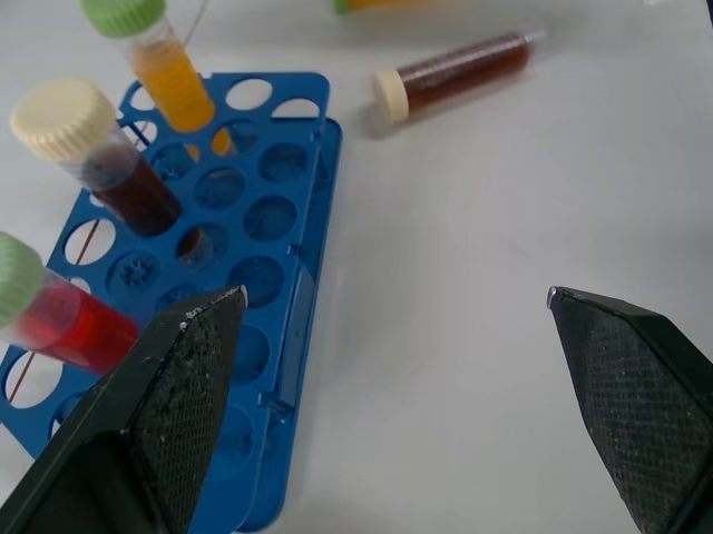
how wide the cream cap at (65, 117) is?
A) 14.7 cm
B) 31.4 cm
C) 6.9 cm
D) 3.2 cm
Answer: D
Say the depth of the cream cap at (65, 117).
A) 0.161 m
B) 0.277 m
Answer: A
